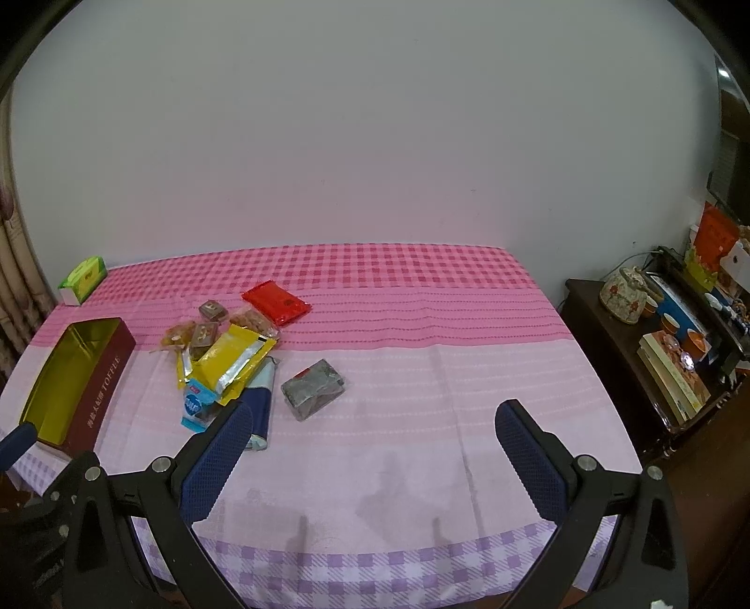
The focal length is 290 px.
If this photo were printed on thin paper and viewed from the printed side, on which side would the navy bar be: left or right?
left
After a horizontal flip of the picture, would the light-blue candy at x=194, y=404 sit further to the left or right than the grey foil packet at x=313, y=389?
right
